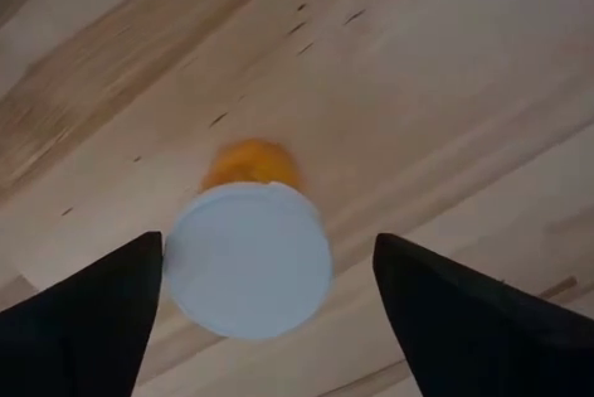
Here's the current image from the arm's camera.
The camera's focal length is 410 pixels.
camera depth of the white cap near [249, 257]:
10.1 centimeters
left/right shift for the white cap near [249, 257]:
0.7 centimeters to the left
